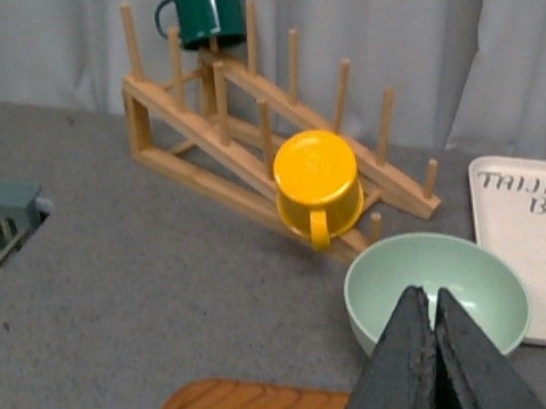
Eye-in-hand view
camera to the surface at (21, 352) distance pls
The surface at (21, 352) sits about 49.8 cm away.
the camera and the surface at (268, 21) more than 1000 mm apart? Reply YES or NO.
NO
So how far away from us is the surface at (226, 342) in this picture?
Looks like 49.7 cm.
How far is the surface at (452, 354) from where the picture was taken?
Estimated at 8.0 cm.
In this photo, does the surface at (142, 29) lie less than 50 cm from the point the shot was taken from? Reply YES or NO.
NO
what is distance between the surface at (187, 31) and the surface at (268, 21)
Close to 8.8 cm.
